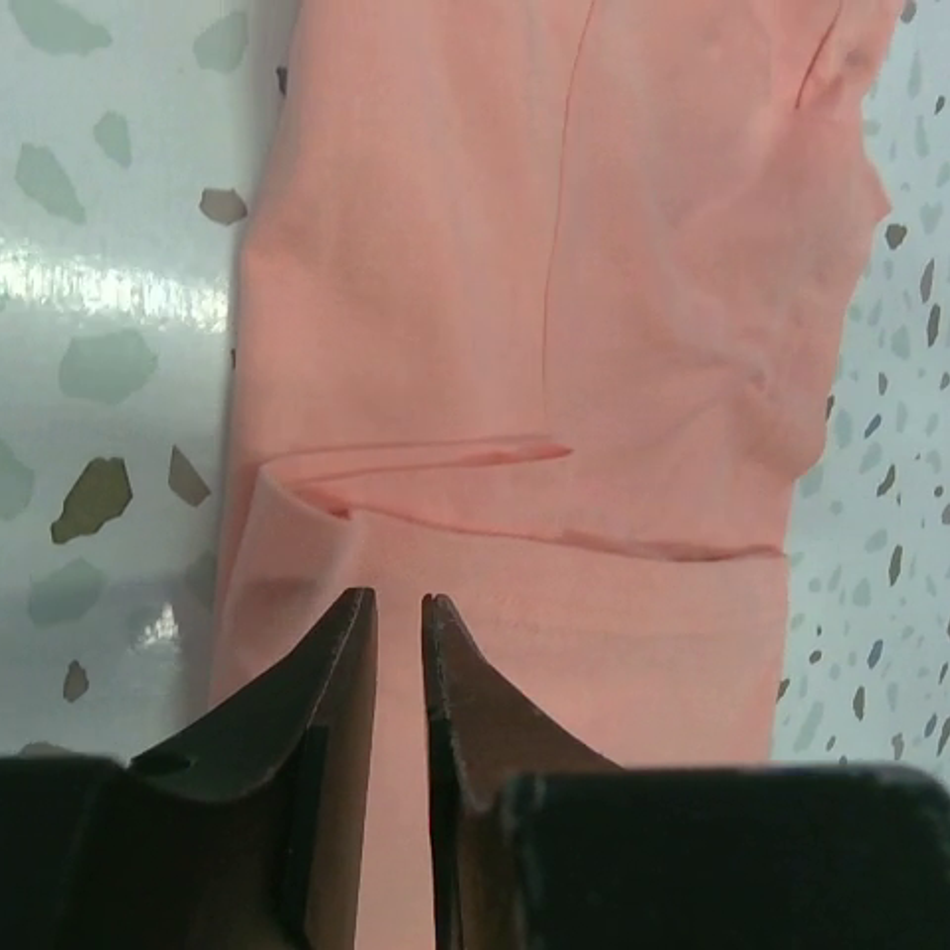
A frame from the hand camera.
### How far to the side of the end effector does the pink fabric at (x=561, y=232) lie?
Right: 43 mm.

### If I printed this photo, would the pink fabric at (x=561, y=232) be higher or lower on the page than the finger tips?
Higher.

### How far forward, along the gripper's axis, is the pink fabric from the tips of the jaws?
117 mm.

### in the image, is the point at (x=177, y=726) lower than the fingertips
Yes.

